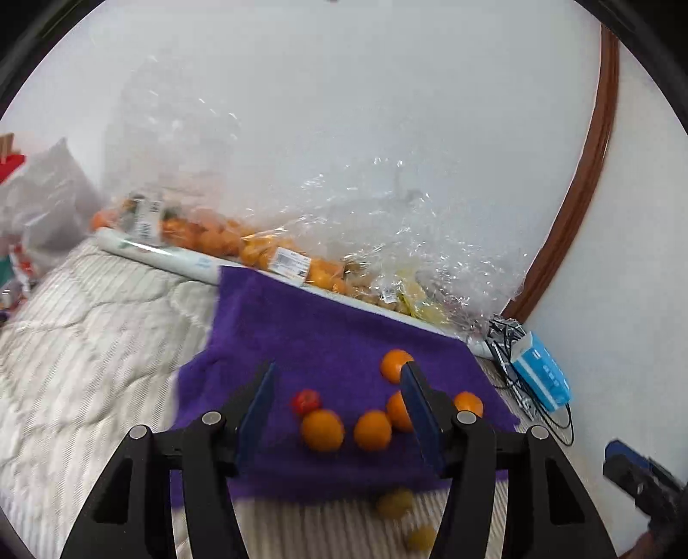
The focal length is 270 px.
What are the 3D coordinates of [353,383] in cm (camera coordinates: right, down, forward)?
(1.5, 8.8, 26.4)

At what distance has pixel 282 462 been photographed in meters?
0.139

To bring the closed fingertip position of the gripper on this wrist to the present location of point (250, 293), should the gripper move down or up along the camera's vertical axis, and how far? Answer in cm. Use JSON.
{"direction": "up", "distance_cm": 4.0}

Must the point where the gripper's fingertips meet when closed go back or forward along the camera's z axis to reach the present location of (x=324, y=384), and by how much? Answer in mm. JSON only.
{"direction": "forward", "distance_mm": 114}

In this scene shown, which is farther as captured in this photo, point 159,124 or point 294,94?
point 294,94

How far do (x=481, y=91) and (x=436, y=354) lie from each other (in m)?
0.504

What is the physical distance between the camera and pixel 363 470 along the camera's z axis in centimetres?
15.1

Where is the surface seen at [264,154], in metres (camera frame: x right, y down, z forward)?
(-0.116, -0.224, 0.354)

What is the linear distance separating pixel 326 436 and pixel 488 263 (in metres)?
0.413

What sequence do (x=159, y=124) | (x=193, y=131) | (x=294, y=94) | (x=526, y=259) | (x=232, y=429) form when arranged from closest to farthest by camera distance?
1. (x=232, y=429)
2. (x=159, y=124)
3. (x=193, y=131)
4. (x=294, y=94)
5. (x=526, y=259)

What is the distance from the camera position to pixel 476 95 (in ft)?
1.129

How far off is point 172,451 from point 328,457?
0.142 m

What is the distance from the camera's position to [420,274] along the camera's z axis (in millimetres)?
424

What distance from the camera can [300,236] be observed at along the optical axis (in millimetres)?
381

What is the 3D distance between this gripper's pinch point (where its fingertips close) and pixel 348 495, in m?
0.105

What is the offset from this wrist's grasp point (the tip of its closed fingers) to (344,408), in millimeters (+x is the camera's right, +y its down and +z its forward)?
(5, 66, 98)

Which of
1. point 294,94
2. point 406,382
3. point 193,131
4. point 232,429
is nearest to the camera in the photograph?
point 232,429

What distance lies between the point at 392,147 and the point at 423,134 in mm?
67

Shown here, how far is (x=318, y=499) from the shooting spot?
142mm

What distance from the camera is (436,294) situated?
416 mm

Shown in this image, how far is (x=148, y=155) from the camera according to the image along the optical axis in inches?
7.24

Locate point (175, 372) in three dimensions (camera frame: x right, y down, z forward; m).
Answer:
(-0.139, 0.063, 0.187)

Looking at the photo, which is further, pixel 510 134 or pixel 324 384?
pixel 510 134

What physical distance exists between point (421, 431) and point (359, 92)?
45.4 centimetres

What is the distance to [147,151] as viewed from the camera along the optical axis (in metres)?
0.177

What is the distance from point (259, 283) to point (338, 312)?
0.326 feet

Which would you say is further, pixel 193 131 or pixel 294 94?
pixel 294 94
